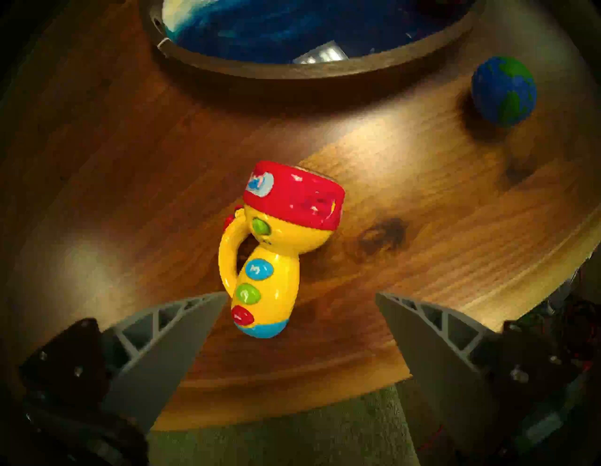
Does the flashlight toy have a width larger than 5 inches? True or false? Answer: false
What depth does the camera see the flashlight toy at? I need it in inches. Answer: 6.6
